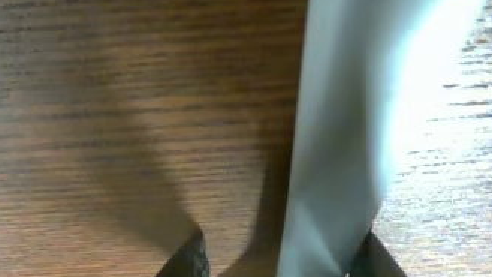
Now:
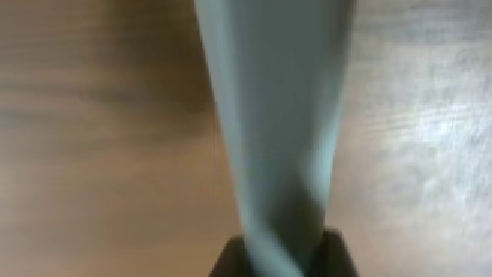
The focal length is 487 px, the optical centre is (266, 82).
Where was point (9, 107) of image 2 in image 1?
out of view
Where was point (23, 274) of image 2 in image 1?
out of view
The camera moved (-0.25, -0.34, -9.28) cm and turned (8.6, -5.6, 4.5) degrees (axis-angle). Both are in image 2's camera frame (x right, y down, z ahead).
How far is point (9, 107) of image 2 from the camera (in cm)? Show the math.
In image 1: out of view, so can't triangulate
Depth: about 16.0 cm
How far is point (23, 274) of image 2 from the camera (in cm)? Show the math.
In image 1: out of view, so can't triangulate
Depth: about 20.1 cm
